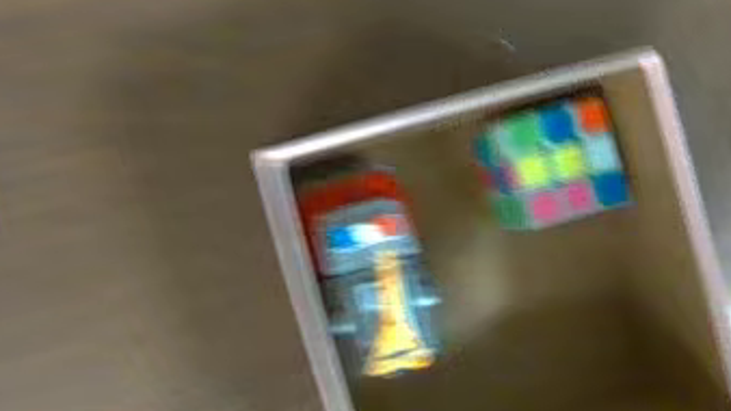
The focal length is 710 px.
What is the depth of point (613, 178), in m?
0.366
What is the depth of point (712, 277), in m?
0.342
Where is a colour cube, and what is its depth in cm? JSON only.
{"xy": [548, 148], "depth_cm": 35.9}
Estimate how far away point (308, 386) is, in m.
0.390
